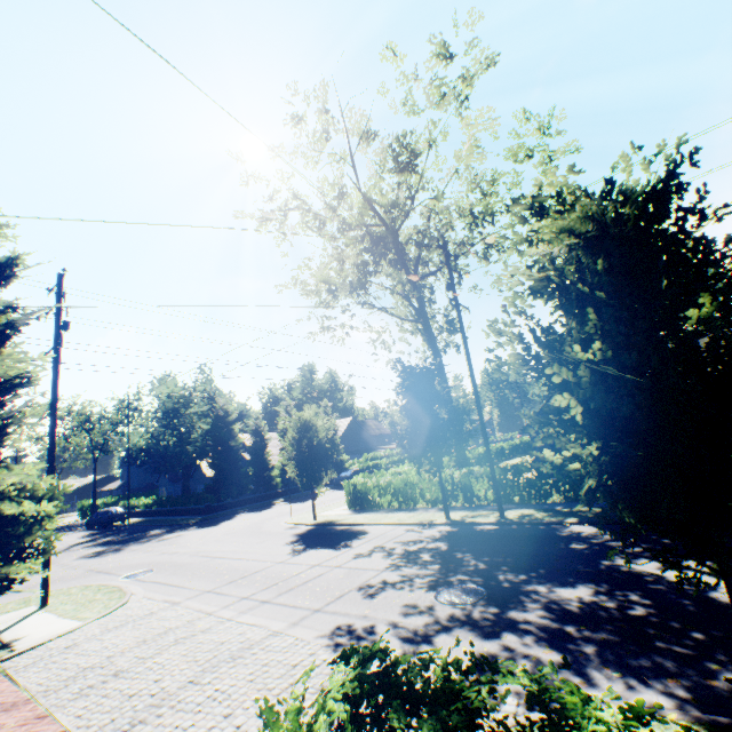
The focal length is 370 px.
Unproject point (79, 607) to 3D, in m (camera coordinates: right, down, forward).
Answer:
(-8.56, 7.22, 10.93)

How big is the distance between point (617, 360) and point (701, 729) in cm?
391

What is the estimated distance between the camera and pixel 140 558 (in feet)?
56.7

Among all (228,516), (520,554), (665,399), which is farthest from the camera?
(228,516)

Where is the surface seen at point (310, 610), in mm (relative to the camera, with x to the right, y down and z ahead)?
(-1286, 5661, 8484)

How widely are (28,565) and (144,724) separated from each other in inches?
250

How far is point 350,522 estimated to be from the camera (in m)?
18.2

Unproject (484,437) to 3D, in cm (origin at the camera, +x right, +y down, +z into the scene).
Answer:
(484, 292, 1496)

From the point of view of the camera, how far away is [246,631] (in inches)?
306

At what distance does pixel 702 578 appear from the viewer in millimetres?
7266

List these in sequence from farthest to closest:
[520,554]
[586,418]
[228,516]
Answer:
[228,516]
[520,554]
[586,418]

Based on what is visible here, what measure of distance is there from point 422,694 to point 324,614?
20.9 feet

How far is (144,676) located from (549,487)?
15111 millimetres

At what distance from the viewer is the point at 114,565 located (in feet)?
54.4

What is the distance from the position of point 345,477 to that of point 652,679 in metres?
36.6

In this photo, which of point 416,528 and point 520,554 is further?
point 416,528

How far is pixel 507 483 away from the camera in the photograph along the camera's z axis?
1691cm

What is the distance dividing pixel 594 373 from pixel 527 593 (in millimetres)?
5902

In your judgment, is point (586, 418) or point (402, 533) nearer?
point (586, 418)

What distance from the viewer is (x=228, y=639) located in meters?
7.49

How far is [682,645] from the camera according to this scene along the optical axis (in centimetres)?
534

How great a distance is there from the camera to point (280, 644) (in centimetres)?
702

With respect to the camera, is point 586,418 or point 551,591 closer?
point 586,418
